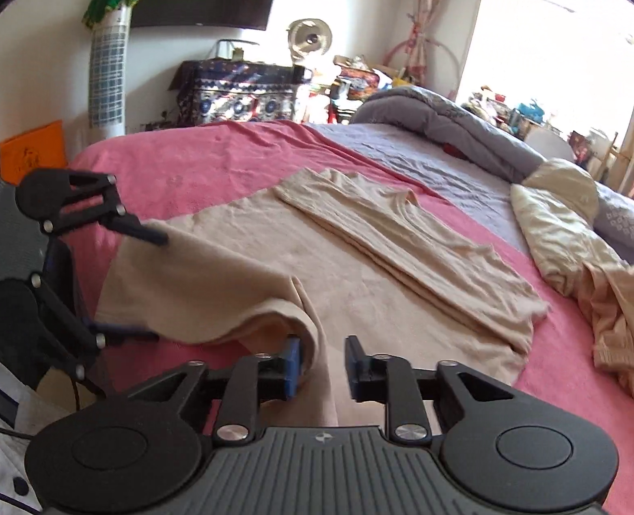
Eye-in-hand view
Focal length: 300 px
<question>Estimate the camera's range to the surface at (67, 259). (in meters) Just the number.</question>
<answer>0.307</answer>
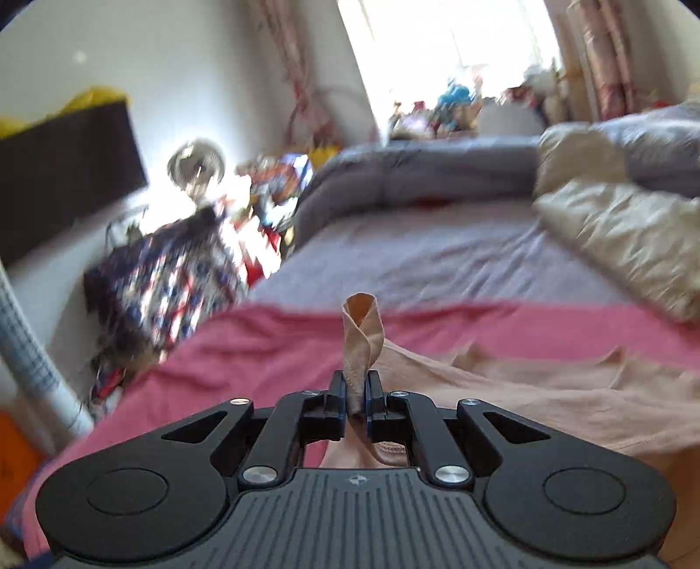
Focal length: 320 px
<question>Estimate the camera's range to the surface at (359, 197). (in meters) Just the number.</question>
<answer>0.929</answer>
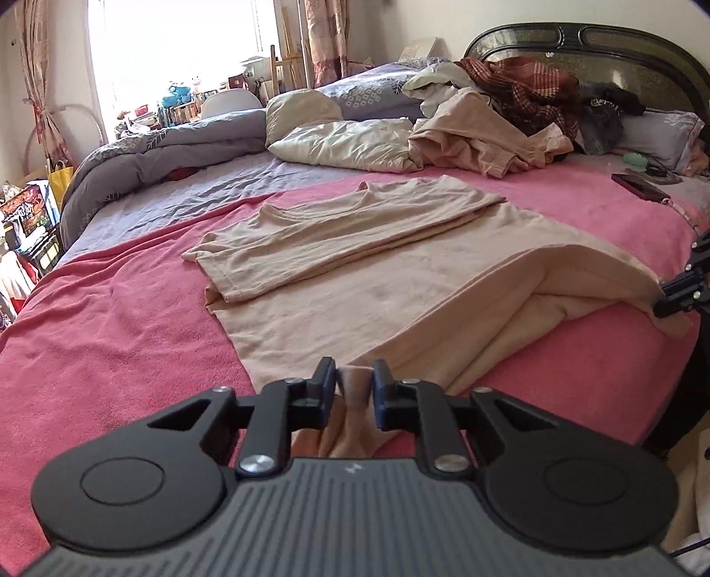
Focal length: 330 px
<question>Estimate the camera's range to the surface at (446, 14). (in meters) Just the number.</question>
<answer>1.508</answer>
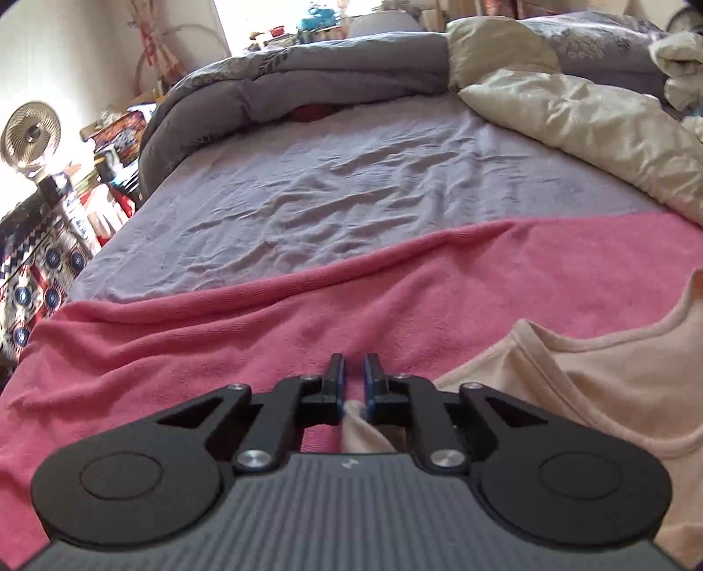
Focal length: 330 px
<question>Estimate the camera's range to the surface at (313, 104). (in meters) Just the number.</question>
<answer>0.601</answer>
